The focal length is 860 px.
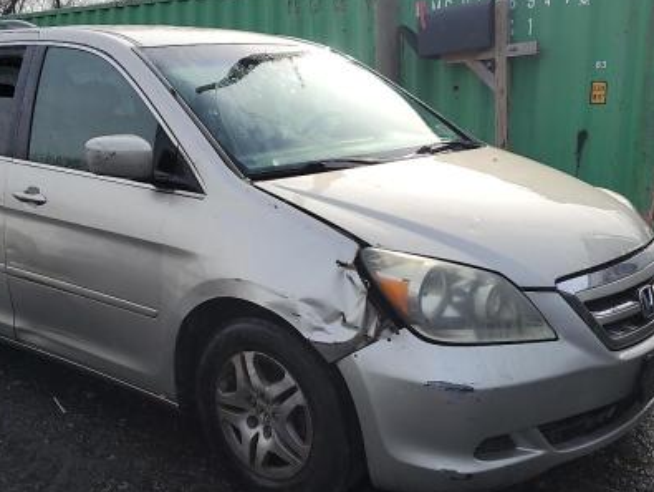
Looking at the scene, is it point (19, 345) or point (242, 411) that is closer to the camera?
point (242, 411)

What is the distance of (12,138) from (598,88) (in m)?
4.48

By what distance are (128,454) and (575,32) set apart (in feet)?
15.7

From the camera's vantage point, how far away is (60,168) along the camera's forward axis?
3.63 m

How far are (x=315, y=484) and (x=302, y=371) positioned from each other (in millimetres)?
406

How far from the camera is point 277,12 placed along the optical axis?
825cm

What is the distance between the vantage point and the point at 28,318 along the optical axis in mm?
3856

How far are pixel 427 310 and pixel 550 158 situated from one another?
4583 mm

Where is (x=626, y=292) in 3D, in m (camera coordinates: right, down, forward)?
(1.01, 0.16, 3.01)

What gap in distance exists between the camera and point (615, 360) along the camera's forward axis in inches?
112

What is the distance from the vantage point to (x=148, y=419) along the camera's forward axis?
3898 mm

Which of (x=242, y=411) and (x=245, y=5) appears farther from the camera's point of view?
(x=245, y=5)

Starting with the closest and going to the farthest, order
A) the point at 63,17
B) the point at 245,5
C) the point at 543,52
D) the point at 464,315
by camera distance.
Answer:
the point at 464,315
the point at 543,52
the point at 245,5
the point at 63,17

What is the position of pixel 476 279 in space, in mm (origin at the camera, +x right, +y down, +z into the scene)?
(460, 104, 2714)

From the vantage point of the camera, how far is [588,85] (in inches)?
263

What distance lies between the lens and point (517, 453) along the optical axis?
2.72 metres

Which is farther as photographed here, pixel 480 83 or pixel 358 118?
pixel 480 83

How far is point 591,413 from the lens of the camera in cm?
285

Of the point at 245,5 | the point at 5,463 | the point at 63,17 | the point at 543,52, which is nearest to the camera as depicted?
the point at 5,463

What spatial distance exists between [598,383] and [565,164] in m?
4.31

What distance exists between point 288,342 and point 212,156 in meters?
0.79

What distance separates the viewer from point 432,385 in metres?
2.60

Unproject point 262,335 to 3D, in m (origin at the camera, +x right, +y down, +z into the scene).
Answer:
(-0.22, 0.31, 2.91)
